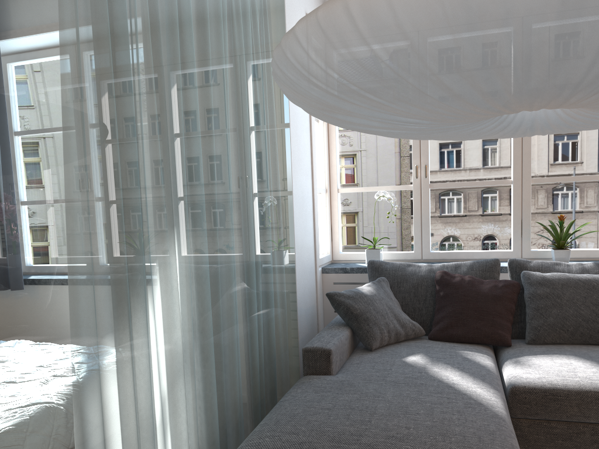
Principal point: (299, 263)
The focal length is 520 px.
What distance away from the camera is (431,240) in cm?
5890

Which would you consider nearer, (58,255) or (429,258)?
(58,255)

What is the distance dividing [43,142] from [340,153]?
62406 mm

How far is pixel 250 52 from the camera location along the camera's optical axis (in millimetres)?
2500

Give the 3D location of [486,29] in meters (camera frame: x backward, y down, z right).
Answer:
(-0.91, -0.41, 0.33)

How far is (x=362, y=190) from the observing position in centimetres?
395

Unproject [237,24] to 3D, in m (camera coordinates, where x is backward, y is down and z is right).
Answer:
(-2.36, -1.09, -0.28)

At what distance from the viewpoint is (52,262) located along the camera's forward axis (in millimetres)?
1265

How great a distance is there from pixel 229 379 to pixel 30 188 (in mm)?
1280

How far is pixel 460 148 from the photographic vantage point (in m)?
56.6

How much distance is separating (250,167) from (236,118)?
252mm

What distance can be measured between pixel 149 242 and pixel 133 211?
125 mm

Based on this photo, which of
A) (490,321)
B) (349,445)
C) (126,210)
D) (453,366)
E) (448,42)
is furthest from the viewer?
(490,321)

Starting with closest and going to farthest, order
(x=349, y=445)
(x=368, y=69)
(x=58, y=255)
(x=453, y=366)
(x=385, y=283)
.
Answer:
(x=368, y=69) < (x=58, y=255) < (x=349, y=445) < (x=453, y=366) < (x=385, y=283)

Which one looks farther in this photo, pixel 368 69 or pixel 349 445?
pixel 349 445

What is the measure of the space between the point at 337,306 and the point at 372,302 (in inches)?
8.2

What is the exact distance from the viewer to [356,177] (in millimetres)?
61538

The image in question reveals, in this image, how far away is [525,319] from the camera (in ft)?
9.93

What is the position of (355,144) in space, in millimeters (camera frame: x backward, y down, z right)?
(-61135, -14103, 6671)

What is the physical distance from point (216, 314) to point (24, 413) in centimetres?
99

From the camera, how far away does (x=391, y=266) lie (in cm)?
336

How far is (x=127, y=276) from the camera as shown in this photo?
5.09ft

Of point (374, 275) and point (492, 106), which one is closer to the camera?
point (492, 106)
